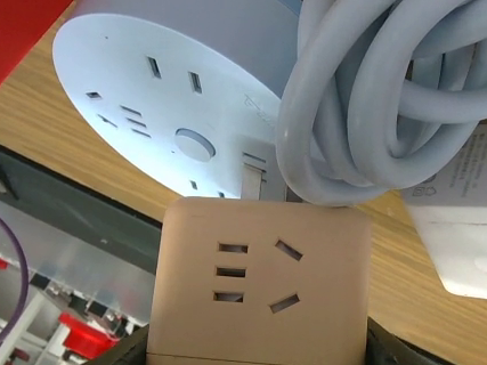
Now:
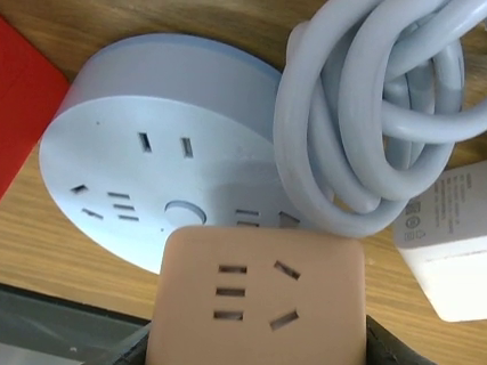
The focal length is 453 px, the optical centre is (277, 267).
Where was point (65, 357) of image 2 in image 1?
[97, 247]
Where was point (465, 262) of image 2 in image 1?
[474, 233]
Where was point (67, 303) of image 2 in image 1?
[98, 196]
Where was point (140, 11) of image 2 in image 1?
out of view
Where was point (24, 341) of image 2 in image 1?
[62, 224]
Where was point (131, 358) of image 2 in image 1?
on the gripper
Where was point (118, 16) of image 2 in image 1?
out of view
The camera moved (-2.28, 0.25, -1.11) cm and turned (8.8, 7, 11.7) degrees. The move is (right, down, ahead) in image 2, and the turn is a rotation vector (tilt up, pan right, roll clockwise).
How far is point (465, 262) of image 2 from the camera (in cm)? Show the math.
Match in image 1: (474, 233)
Lens distortion: small
Corrected for the turn = (474, 233) rotated by (-8.8, -7, -11.7) degrees = (407, 270)
Disparity in x = 407 − 465 = -58 px
Pixels from centre = 407 − 277 = 130 px
Depth = (focal length × move right − pixels from centre × move ahead) / disparity = (453 × (-2.28) − 130 × (-1.11)) / (-58) = (-1032.84 − (-144.3)) / (-58) = -888.54 / (-58) = 15.3 cm
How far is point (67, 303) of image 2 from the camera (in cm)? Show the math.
Match in image 1: (98, 196)
Lens distortion: small
Corrected for the turn = (98, 196) rotated by (-8.8, -7, -11.7) degrees = (28, 309)
Disparity in x = 28 − 67 = -39 px
Pixels from centre = 28 − 277 = -249 px
Depth = (focal length × move right − pixels from centre × move ahead) / disparity = (453 × (-2.28) − (-249) × (-1.11)) / (-39) = (-1032.84 − 276.39) / (-39) = -1309.23 / (-39) = 33.6 cm
